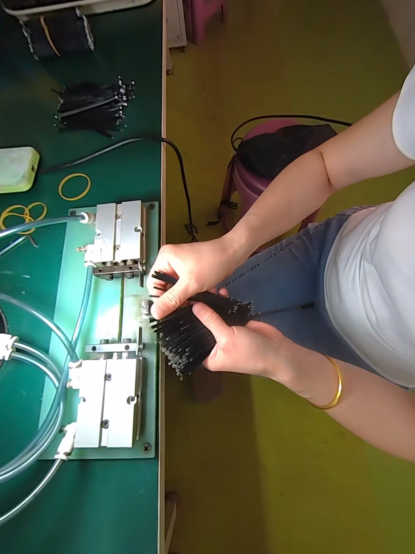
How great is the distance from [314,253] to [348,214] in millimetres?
104

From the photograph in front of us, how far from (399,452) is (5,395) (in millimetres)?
431

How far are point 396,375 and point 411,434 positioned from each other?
0.497ft

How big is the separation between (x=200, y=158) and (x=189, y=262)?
1268 millimetres

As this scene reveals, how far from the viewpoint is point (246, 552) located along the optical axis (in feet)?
2.677

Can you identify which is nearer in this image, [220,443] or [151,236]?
[151,236]

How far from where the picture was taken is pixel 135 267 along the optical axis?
235 mm

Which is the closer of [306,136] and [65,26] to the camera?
[65,26]

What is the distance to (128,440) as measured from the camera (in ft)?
0.633

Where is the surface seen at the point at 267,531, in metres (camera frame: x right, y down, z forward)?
(0.231, 0.979, 0.830)

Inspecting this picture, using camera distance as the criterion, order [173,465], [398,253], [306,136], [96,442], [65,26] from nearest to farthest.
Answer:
[96,442] < [398,253] < [65,26] < [306,136] < [173,465]

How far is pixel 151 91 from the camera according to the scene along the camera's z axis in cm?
35.3

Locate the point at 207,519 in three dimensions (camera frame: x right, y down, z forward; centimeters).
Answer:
(0.1, 91.5, 81.7)

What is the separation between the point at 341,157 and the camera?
10.46 inches

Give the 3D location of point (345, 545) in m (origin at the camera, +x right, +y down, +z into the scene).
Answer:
(0.503, 0.977, 0.785)

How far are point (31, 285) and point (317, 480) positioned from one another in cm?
116.3

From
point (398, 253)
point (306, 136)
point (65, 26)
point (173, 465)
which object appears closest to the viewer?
point (398, 253)

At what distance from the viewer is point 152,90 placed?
1.162 ft

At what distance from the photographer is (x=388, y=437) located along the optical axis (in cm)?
23.2

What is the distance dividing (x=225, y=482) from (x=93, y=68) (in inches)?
51.44

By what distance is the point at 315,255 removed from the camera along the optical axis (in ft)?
1.426

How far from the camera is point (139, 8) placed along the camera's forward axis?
1.329ft

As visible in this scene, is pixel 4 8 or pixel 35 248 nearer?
pixel 35 248
